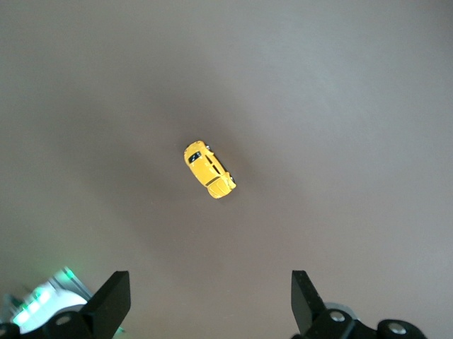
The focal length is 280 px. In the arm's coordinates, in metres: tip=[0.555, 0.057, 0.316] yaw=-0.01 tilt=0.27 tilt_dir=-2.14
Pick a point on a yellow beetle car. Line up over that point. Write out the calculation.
Yellow beetle car: pixel (200, 159)
Spot straight below the gripper: (250, 149)
Error right in the picture ≈ -0.078 m
Error up in the picture ≈ -0.009 m
Picture right, in the arm's axes = (cos(yaw), sin(yaw)) = (cos(-0.01), sin(-0.01)) = (1.000, -0.010)
Picture up, in the arm's axes = (-sin(yaw), cos(yaw)) = (0.010, 1.000)
Move = error right * picture right + error up * picture up = -0.078 * (1.000, -0.010) + (-0.009) * (0.010, 1.000) = (-0.078, -0.008) m
New position = tip + move = (0.555, 0.057) + (-0.078, -0.008) = (0.477, 0.049) m
Distance to move = sqrt((-0.078)^2 + (-0.008)^2) = 0.078 m
Lined up already (within 0.02 m)? 0.078 >= 0.02, so no
